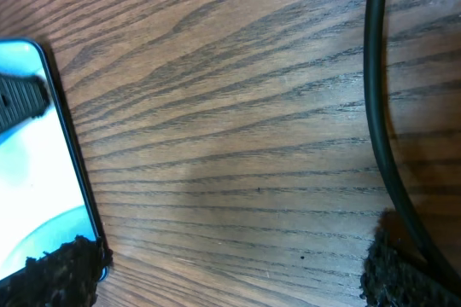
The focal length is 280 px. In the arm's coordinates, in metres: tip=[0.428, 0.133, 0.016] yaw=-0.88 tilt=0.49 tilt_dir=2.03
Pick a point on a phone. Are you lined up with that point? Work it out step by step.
Phone: at (18, 188)
Where the gripper would land: (266, 218)
Error right in the image ≈ -0.150 m
Error up in the image ≈ -0.011 m (as if seen from straight overhead; perspective puts the point's pixel above the landing spot)
Image right, in the arm's axes = (cos(yaw), sin(yaw)) = (cos(-0.88), sin(-0.88)) = (0.637, -0.771)
Image up, in the arm's axes = (-sin(yaw), cos(yaw)) = (0.771, 0.637)
Move = error right · image right + error up · image up = -0.150 · (0.637, -0.771) + (-0.011) · (0.771, 0.637) = (-0.104, 0.109) m
Target = tip + move = (0.428, 0.133) + (-0.104, 0.109) = (0.324, 0.242) m
Length of the move = √((-0.104)² + 0.109²) = 0.151 m
Lined up (within 0.02 m)? 0.151 ≥ 0.02, so no
